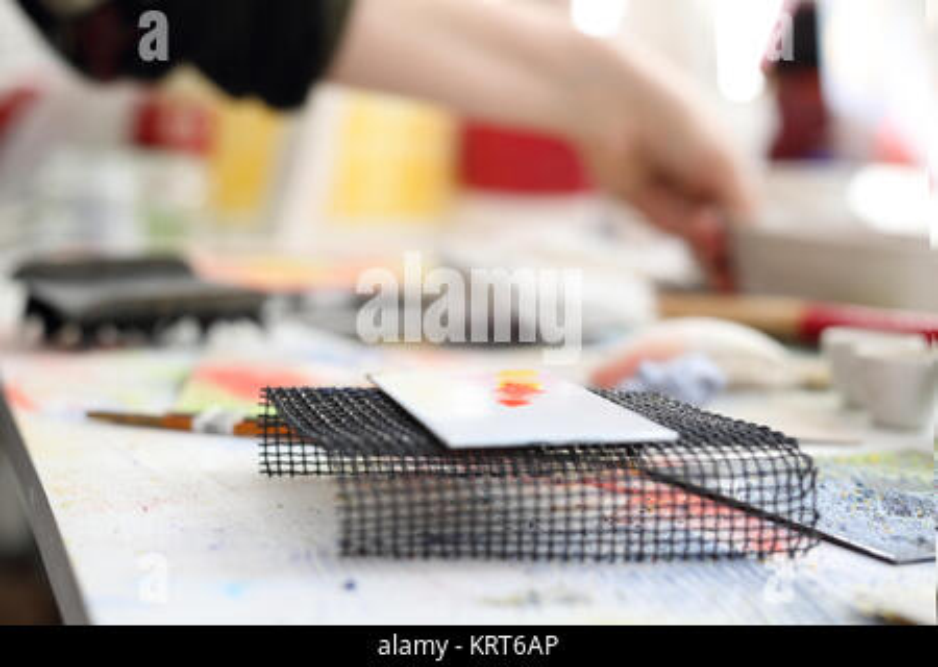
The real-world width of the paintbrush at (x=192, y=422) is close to 0.7cm.
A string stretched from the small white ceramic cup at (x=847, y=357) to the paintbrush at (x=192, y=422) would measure 27.8cm.
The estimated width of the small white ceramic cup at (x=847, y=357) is 4.1cm.
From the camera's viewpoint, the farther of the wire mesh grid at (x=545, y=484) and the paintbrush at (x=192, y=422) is the paintbrush.
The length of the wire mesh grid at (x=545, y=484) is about 17.2cm.
